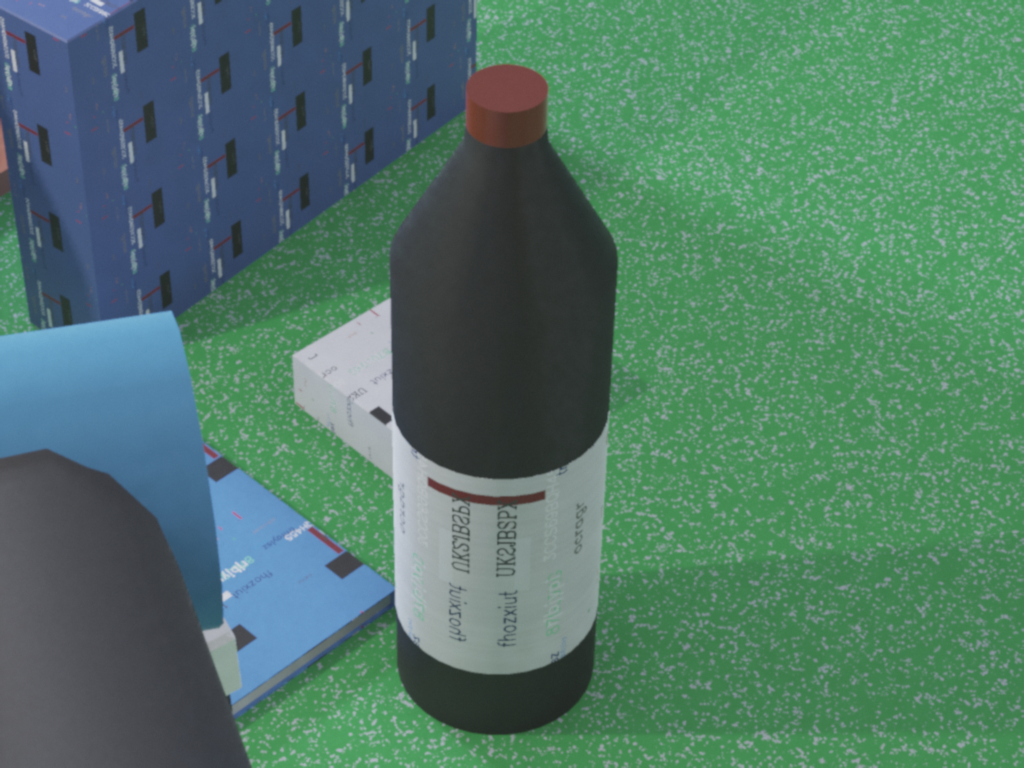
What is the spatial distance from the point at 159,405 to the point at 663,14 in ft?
2.847

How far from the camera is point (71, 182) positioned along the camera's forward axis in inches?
46.86

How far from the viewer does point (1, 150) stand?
1.390 metres

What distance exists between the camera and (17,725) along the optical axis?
59.4 centimetres

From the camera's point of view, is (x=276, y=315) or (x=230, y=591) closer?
(x=230, y=591)

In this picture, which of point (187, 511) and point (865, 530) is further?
point (865, 530)

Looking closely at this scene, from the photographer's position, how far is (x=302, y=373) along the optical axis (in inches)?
48.23

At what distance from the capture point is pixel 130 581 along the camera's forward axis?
63.8 centimetres

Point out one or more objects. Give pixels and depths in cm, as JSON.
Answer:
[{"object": "bottle", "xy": [500, 420], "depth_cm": 96.6}]

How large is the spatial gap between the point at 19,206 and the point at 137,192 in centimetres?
6.1

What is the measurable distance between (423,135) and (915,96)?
0.286m

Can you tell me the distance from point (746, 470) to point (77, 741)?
67.2 cm

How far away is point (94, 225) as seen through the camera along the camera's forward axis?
47.40 inches

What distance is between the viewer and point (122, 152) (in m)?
1.197

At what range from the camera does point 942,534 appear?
118.7 cm

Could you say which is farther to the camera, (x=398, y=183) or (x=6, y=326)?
(x=398, y=183)

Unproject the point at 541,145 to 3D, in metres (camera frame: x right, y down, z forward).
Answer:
(0.011, -0.087, 0.922)

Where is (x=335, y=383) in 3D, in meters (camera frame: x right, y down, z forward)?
(-0.085, 0.000, 1.208)
